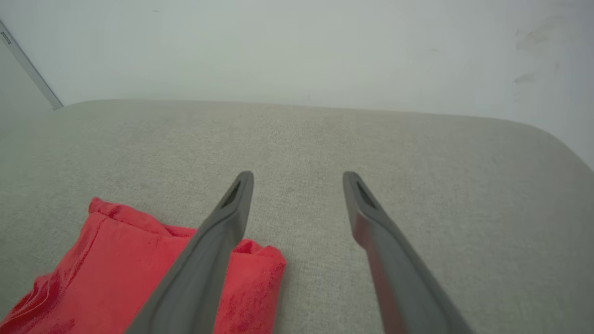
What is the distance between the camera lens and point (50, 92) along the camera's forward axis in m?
0.81

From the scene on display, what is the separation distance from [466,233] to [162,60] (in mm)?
762

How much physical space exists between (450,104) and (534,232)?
0.41m

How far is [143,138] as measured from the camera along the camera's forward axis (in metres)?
0.37

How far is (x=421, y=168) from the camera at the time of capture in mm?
291

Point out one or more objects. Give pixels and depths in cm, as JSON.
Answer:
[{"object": "garment", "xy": [116, 269], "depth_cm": 18.5}]

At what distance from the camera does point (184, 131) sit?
384mm

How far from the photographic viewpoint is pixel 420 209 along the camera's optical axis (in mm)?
245

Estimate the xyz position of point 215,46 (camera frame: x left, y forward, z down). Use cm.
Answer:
(20.2, 56.6, -29.8)

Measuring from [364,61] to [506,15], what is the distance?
27.3cm

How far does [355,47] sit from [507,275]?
480 millimetres

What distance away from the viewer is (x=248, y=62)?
1.887 feet

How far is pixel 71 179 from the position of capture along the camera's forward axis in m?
0.31

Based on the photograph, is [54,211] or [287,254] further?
[54,211]

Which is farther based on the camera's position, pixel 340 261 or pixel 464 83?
pixel 464 83

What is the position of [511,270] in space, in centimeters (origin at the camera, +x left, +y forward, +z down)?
(-19.5, 19.5, 9.6)

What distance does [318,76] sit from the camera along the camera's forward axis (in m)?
0.56

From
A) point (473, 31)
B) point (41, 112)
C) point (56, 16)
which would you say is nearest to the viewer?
point (473, 31)
